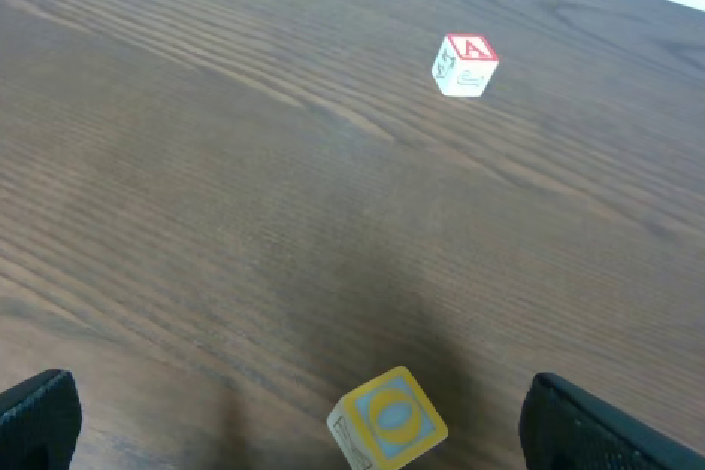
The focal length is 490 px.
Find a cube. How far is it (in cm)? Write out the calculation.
Pixel: (384, 421)
Opposite edges: (340, 450), (428, 398)
Apparent span = √((428 - 340)² + (450 - 398)²) = 102 px
True span ≈ 3.9 cm
Depth = focal length × true span / apparent span = 490 × 3.9 / 102 = 18.7 cm
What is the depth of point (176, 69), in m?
0.316
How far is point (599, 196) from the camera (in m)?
0.302
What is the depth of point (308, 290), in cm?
23.3
